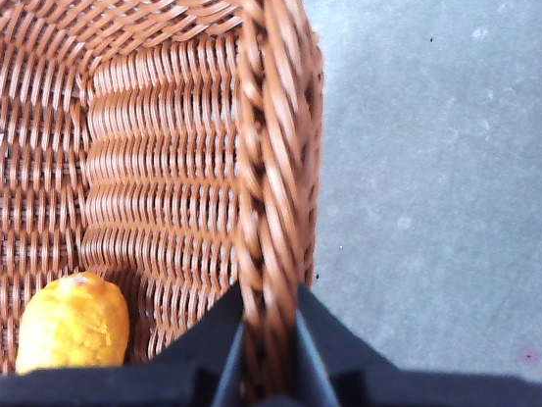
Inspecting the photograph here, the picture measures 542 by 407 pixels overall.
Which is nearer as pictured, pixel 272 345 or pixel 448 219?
pixel 272 345

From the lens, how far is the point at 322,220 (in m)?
0.389

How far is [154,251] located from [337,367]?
0.466 feet

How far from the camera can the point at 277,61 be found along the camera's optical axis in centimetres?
10.0

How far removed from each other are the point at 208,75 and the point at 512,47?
0.990ft

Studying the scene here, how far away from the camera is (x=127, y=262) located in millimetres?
213

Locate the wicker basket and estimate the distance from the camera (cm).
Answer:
(271, 159), 10.1 cm

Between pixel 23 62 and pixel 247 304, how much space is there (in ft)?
0.636

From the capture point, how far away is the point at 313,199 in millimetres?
123

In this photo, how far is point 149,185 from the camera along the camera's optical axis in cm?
20.9

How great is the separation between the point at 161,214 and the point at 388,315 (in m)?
0.215

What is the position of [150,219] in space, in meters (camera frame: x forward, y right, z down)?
(0.207, -0.056, 0.007)

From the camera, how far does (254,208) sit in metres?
0.103

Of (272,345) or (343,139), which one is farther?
(343,139)

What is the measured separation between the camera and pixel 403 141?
38.3 centimetres

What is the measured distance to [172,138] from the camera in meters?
0.203

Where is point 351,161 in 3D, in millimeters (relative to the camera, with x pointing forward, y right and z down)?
(396, 72, -38)
